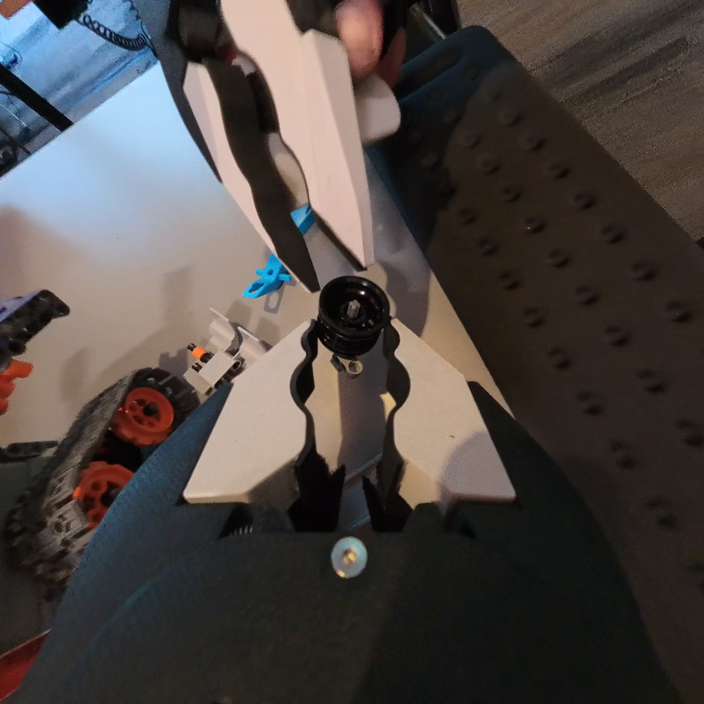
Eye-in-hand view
Point [479, 202] — depth?
Answer:
about 15.9 cm
What is the distance between the camera and point [469, 608]?
Answer:
about 4.4 cm
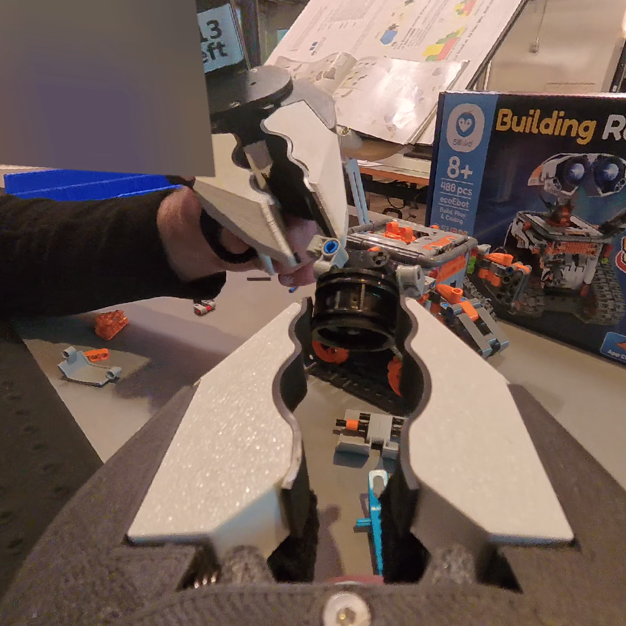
Point [148, 522] — depth?
Answer:
about 6.4 cm
What is the distance between the camera and point [19, 337]?
Answer:
about 37.6 cm
